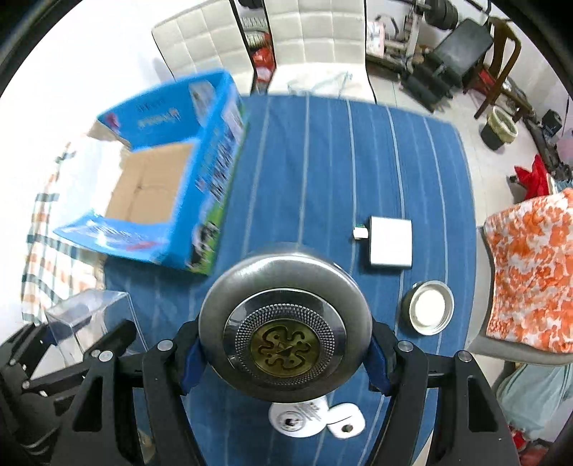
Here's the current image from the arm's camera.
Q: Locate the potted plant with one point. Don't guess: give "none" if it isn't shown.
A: none
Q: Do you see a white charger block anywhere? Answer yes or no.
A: yes
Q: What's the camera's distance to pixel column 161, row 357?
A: approx. 0.067 m
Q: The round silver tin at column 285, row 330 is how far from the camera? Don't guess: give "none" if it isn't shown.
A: approx. 0.080 m
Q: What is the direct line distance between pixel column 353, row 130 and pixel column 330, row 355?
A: approx. 0.316 m
